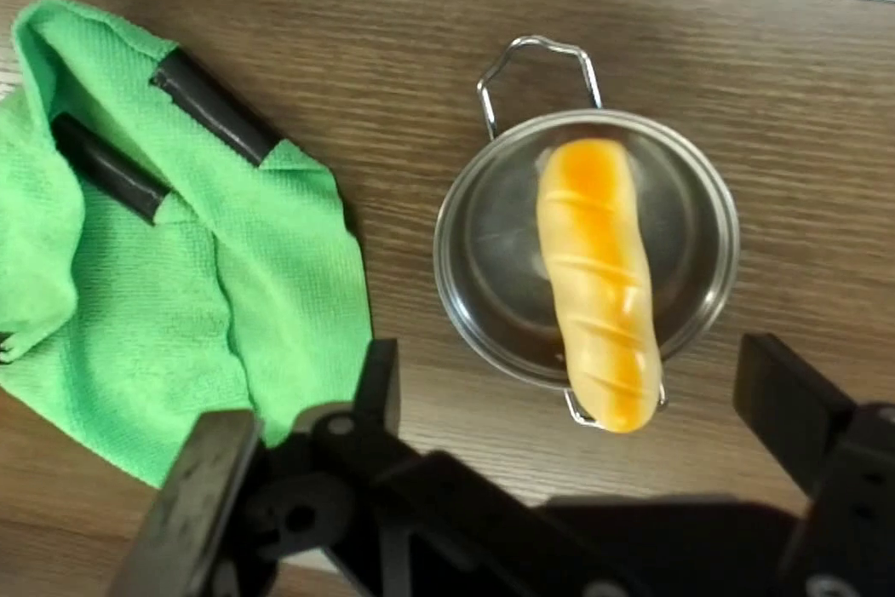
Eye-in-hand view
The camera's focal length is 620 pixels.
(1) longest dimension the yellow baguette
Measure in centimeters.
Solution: 10.0 cm.
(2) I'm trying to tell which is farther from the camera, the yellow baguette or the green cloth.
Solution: The green cloth.
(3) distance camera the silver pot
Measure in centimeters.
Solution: 24.3 cm.
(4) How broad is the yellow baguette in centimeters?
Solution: 3.2 cm.
